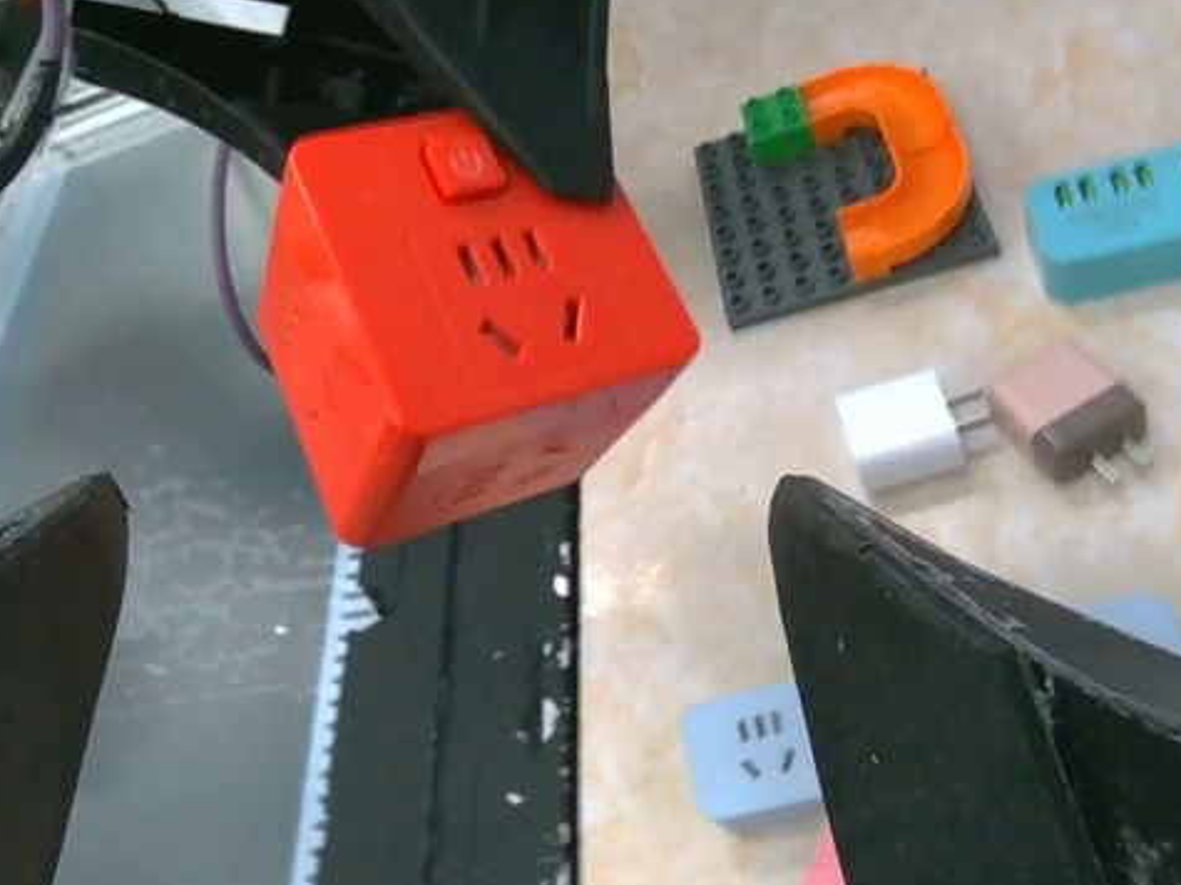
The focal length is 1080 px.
I'd like to know the width of the red cube adapter. In millimeters, please.
78
